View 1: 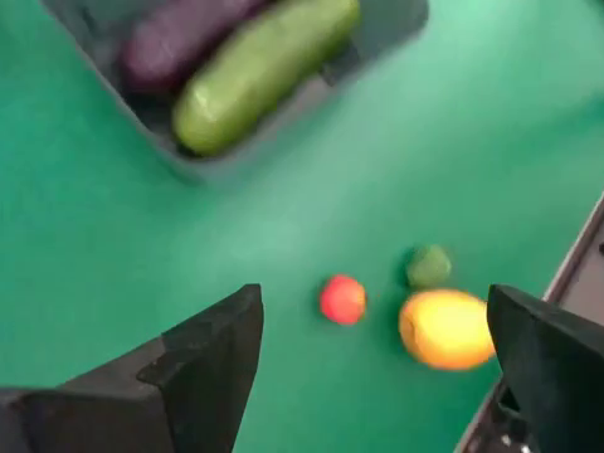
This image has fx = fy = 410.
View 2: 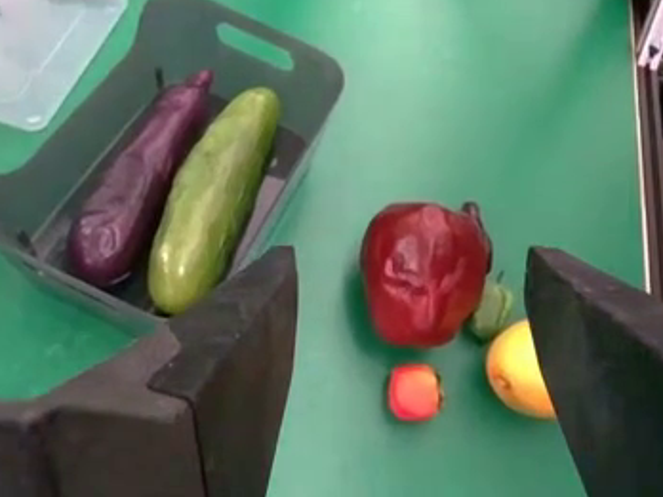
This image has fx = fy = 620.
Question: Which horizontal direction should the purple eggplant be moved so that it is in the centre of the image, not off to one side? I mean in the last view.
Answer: right

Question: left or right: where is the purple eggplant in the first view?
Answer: left

